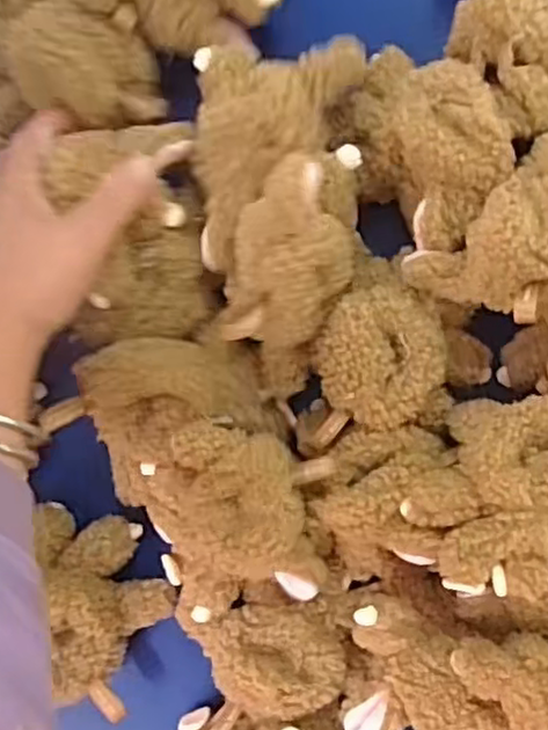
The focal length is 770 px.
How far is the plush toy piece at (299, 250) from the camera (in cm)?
40.9
